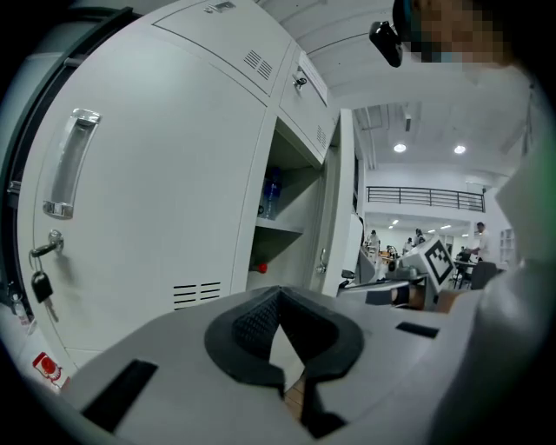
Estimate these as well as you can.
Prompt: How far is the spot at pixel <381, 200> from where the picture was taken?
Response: 5183 mm

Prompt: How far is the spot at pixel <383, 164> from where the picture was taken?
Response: 5152 mm

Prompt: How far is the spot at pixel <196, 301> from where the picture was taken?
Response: 147 mm

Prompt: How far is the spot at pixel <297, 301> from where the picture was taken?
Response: 80 mm

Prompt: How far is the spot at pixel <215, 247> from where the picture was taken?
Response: 167 mm

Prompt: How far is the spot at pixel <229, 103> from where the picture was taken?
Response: 152 mm

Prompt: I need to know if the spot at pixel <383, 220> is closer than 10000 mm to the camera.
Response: yes

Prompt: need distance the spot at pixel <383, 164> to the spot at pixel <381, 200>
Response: 1854 mm

